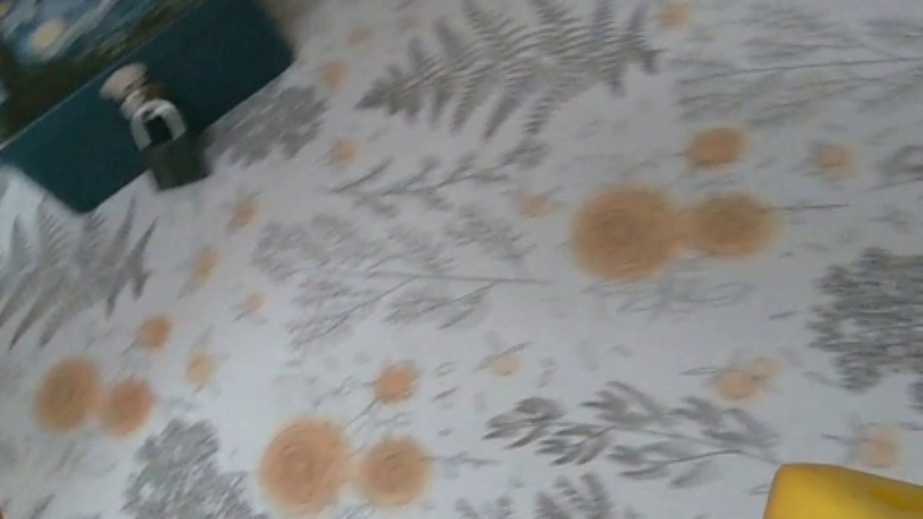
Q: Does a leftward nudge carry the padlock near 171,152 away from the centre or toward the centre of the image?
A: away from the centre
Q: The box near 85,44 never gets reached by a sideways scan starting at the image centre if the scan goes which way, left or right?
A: right
